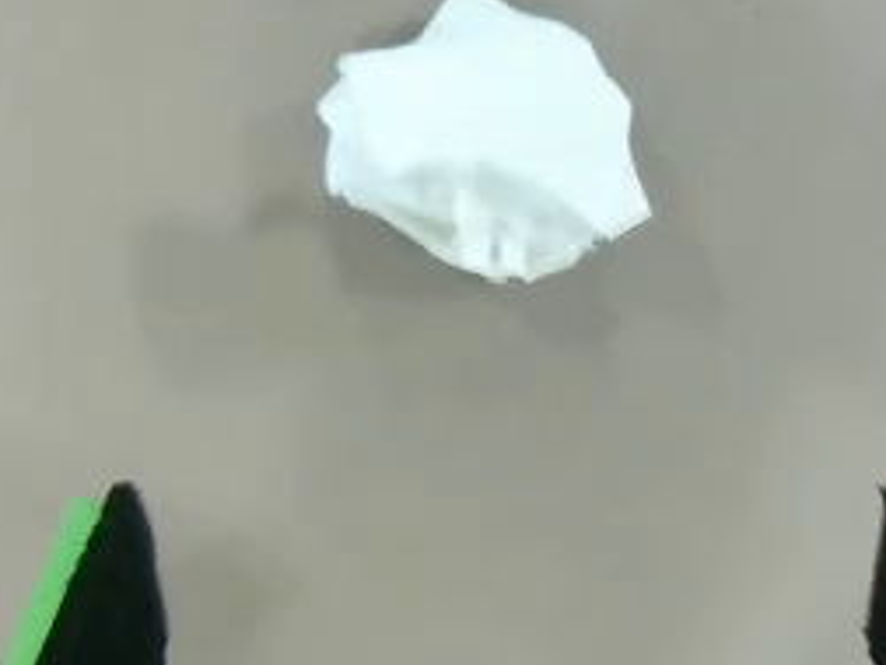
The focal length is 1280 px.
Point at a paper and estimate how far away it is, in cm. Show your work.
Position in the image: (485, 131)
Opposite edges: (411, 43), (560, 267)
Apparent size = sqrt((560 - 411)**2 + (267 - 43)**2) = 269 px
Actual size ~ 5.0 cm
Depth = focal length * actual size / apparent size = 1280 * 5.0 / 269 = 23.8 cm
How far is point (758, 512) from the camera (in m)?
0.272
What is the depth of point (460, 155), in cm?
22.7
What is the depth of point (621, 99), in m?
0.237
